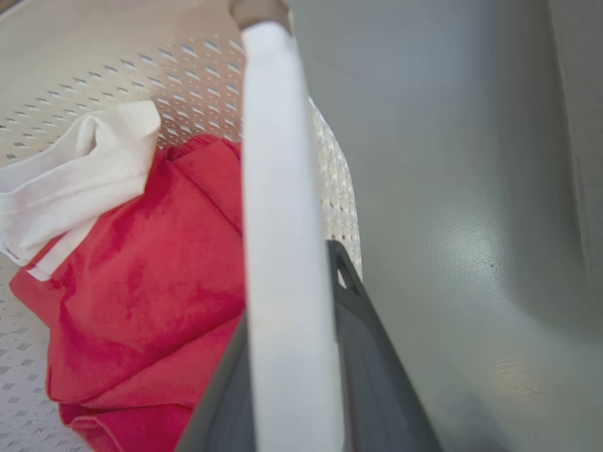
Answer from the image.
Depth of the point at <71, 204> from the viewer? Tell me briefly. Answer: Looking through the camera, the point at <71, 204> is about 14.8 cm away.
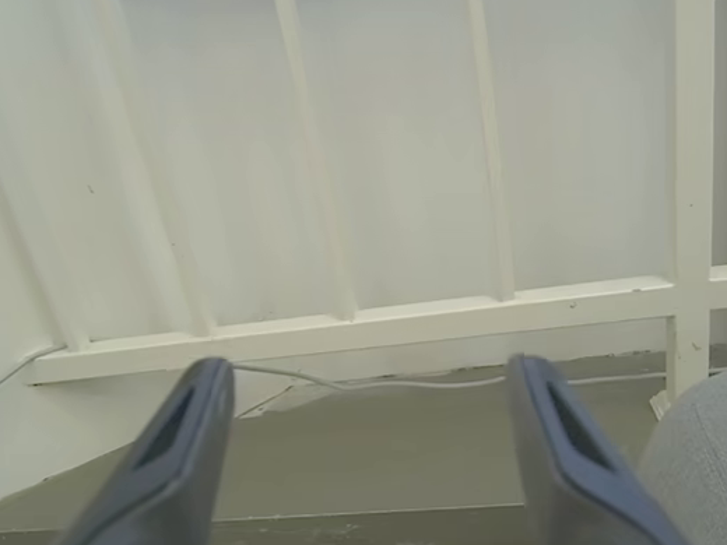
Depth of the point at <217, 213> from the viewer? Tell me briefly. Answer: Looking through the camera, the point at <217, 213> is about 102.4 cm away.
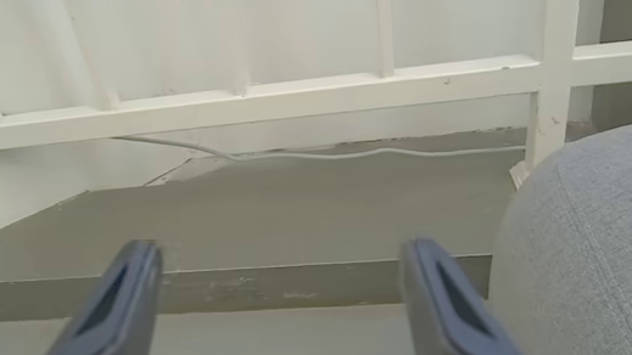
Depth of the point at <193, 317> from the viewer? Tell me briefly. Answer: Looking through the camera, the point at <193, 317> is about 79.2 cm away.
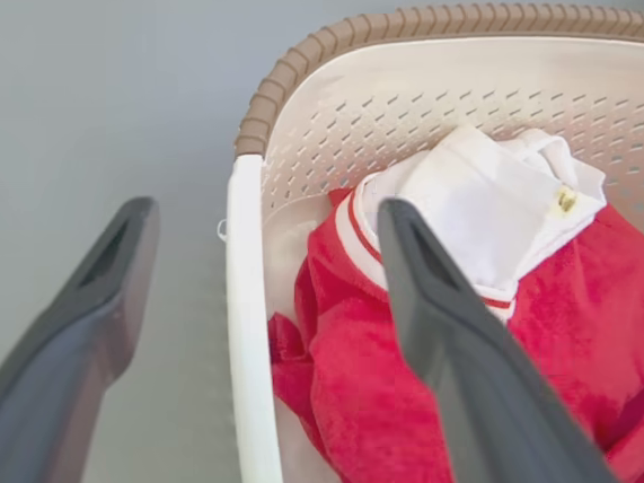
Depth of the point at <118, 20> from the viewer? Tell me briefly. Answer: Looking through the camera, the point at <118, 20> is about 30.6 cm away.
